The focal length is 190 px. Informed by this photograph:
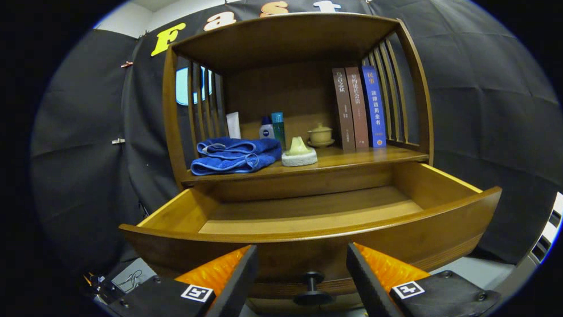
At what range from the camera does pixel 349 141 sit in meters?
0.49

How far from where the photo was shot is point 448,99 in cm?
58.7

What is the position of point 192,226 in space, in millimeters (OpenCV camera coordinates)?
(-196, 162, 345)

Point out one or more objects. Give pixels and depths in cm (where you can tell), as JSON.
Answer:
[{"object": "folded blue towel", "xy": [235, 155], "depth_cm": 39.5}, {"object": "small lidded pot", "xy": [321, 135], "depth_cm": 56.2}, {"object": "drawer knob", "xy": [311, 288]}, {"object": "worktop", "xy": [366, 156]}]

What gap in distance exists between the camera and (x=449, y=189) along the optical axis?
0.696 ft

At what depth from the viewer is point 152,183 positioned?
1.12 metres

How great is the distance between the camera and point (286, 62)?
602 millimetres

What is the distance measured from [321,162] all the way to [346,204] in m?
0.13

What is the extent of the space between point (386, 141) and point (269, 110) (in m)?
0.42

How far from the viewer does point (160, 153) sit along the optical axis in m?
1.07

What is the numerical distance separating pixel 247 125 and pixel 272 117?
5.56 inches

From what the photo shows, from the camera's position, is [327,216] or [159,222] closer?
[159,222]

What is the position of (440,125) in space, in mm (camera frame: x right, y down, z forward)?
(789, -217, 676)

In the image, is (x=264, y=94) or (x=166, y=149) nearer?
(x=264, y=94)

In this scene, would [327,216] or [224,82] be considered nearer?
[327,216]

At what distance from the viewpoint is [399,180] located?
40.0 cm

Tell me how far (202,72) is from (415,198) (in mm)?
724

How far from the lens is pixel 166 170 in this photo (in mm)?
1114
